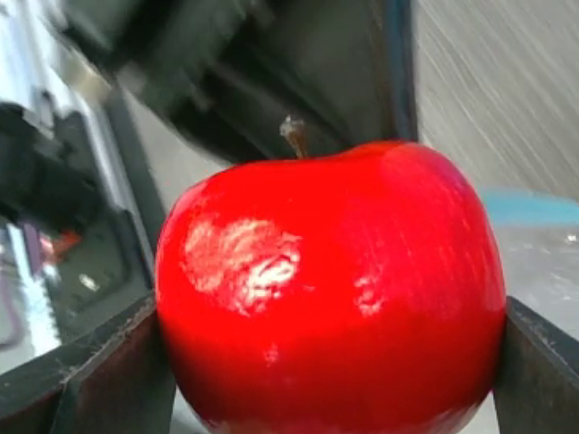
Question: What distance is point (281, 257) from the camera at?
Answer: About 0.11 m.

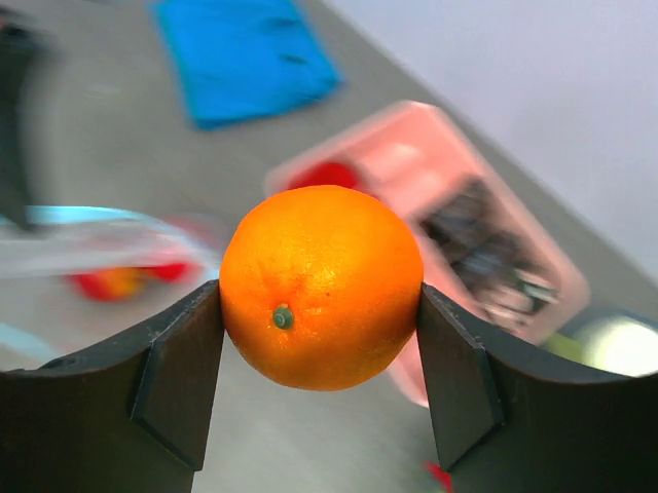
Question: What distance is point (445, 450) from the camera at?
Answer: About 0.11 m.

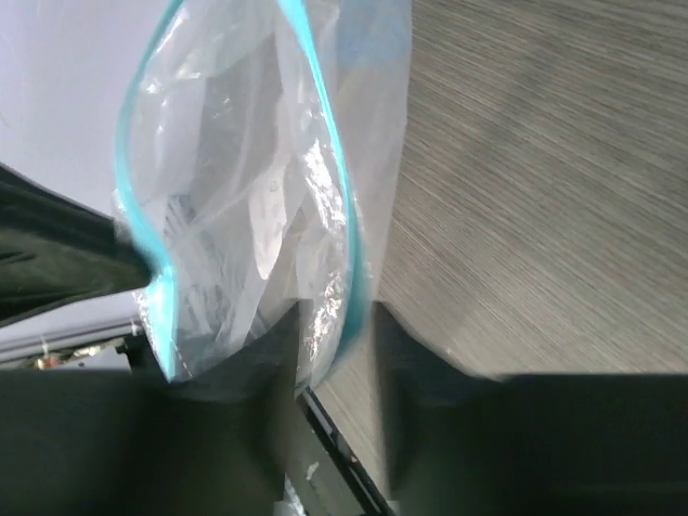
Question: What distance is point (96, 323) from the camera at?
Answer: About 0.80 m.

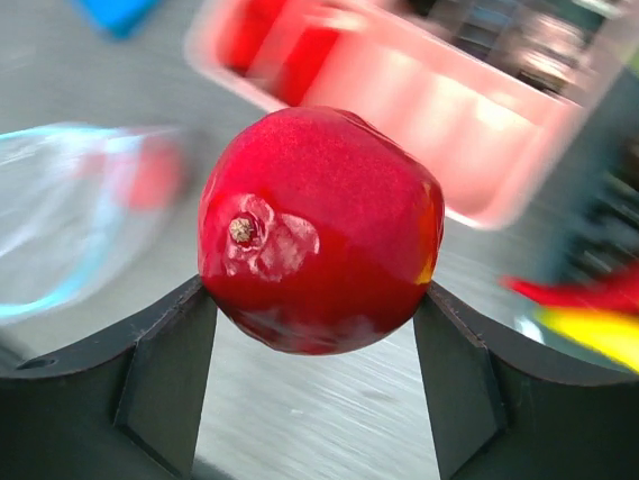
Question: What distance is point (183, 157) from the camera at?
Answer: About 0.49 m.

